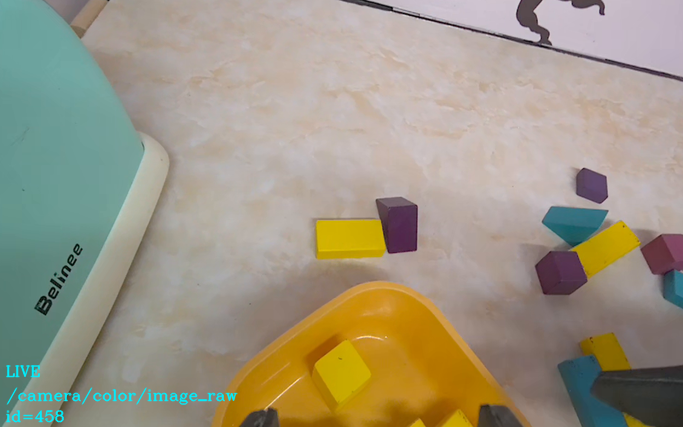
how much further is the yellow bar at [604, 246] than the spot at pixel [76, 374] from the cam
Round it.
I'd say 11 centimeters.

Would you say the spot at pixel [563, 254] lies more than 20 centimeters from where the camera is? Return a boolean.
true

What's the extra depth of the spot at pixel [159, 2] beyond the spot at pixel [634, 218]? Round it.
7 centimeters farther.

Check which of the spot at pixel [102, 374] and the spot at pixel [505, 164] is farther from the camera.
Looks like the spot at pixel [505, 164].

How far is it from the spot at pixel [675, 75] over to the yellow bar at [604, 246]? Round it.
Estimated: 49 centimeters.

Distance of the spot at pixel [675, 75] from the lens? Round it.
Its depth is about 66 centimeters.

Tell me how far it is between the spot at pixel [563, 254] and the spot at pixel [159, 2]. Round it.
approx 53 centimeters

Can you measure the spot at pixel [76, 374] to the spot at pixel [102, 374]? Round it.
Best guess: 2 centimeters.

